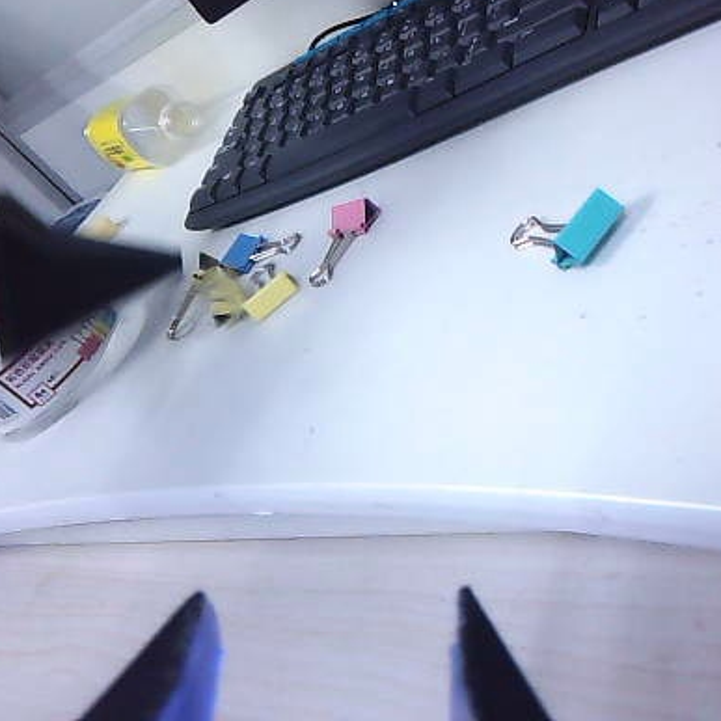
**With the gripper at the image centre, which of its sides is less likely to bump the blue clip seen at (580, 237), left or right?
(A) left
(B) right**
A

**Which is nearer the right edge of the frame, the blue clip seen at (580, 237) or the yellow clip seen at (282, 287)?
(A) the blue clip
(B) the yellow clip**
A

